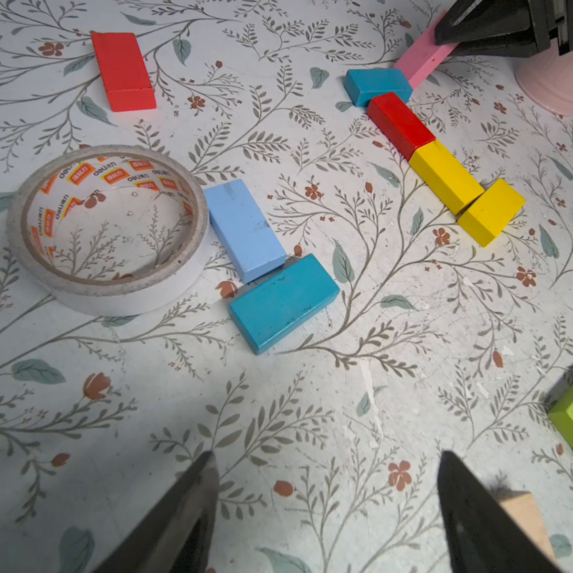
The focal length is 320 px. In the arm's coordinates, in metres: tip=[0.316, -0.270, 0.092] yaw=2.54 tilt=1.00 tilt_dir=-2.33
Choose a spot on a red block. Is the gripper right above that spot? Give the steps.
Red block: pixel (128, 86)
Where the gripper would land: (290, 472)
Offset right in the image ≈ -0.127 m
Offset up in the image ≈ 0.216 m
Image right, in the arm's axes = (cos(yaw), sin(yaw)) = (cos(2.54), sin(2.54)) = (-0.824, 0.566)
Image up, in the arm's axes = (-sin(yaw), cos(yaw)) = (-0.566, -0.824)
Move = offset right × image right + offset up × image up = -0.127 × (-0.824, 0.566) + 0.216 × (-0.566, -0.824) = (-0.018, -0.250) m
Target = tip + move = (0.316, -0.270) + (-0.018, -0.250) = (0.298, -0.520) m
Length of the move = √((-0.018)² + (-0.250)²) = 0.251 m
Lined up (within 0.02 m)? 0.251 ≥ 0.02, so no
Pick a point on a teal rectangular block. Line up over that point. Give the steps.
Teal rectangular block: pixel (271, 311)
Where the gripper would land: (290, 472)
Offset right in the image ≈ -0.017 m
Offset up in the image ≈ 0.072 m
Image right, in the arm's axes = (cos(yaw), sin(yaw)) = (cos(2.54), sin(2.54)) = (-0.824, 0.566)
Image up, in the arm's axes = (-sin(yaw), cos(yaw)) = (-0.566, -0.824)
Move = offset right × image right + offset up × image up = -0.017 × (-0.824, 0.566) + 0.072 × (-0.566, -0.824) = (-0.027, -0.069) m
Target = tip + move = (0.316, -0.270) + (-0.027, -0.069) = (0.289, -0.339) m
Length of the move = √((-0.027)² + (-0.069)²) = 0.074 m
Lined up already (within 0.02 m)? 0.074 ≥ 0.02, so no
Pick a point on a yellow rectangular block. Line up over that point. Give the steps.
Yellow rectangular block: pixel (494, 209)
Where the gripper would land: (290, 472)
Offset right in the image ≈ 0.154 m
Offset up in the image ≈ 0.175 m
Image right, in the arm's axes = (cos(yaw), sin(yaw)) = (cos(2.54), sin(2.54)) = (-0.824, 0.566)
Image up, in the arm's axes = (-sin(yaw), cos(yaw)) = (-0.566, -0.824)
Move = offset right × image right + offset up × image up = 0.154 × (-0.824, 0.566) + 0.175 × (-0.566, -0.824) = (-0.226, -0.057) m
Target = tip + move = (0.316, -0.270) + (-0.226, -0.057) = (0.090, -0.327) m
Length of the move = √((-0.226)² + (-0.057)²) = 0.233 m
Lined up already (within 0.02 m)? 0.233 ≥ 0.02, so no
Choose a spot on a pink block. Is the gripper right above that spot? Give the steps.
Pink block: pixel (424, 56)
Where the gripper would land: (290, 472)
Offset right in the image ≈ 0.100 m
Offset up in the image ≈ 0.314 m
Image right, in the arm's axes = (cos(yaw), sin(yaw)) = (cos(2.54), sin(2.54)) = (-0.824, 0.566)
Image up, in the arm's axes = (-sin(yaw), cos(yaw)) = (-0.566, -0.824)
Move = offset right × image right + offset up × image up = 0.100 × (-0.824, 0.566) + 0.314 × (-0.566, -0.824) = (-0.260, -0.202) m
Target = tip + move = (0.316, -0.270) + (-0.260, -0.202) = (0.056, -0.472) m
Length of the move = √((-0.260)² + (-0.202)²) = 0.329 m
Lined up (within 0.02 m)? 0.329 ≥ 0.02, so no
